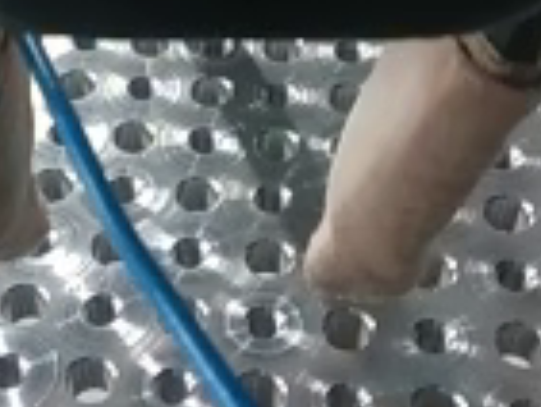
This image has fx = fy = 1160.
<question>Give the depth of the spot at [270, 232] relative to the camera.
A) 964 millimetres B) 2033 millimetres C) 217 millimetres D) 457 millimetres</question>
<answer>C</answer>
<question>Is the spot at [212, 397] nearer than 110 millimetres to the camera or not?
A) Yes B) No</question>
<answer>B</answer>
<question>Next, the distance between the spot at [212, 397] and the spot at [32, 324].
A) 14 millimetres B) 35 millimetres C) 22 millimetres D) 55 millimetres</question>
<answer>B</answer>
<question>What's the depth of the spot at [32, 324] in this frame?
A) 111 millimetres B) 202 millimetres C) 33 millimetres D) 61 millimetres</question>
<answer>B</answer>
<question>Tell me the distance from the camera to the spot at [312, 297].
A) 207 millimetres B) 384 millimetres</question>
<answer>A</answer>
<question>How far off is the spot at [105, 343] from the spot at [489, 239]?
A) 33 millimetres B) 155 millimetres C) 72 millimetres D) 15 millimetres</question>
<answer>C</answer>
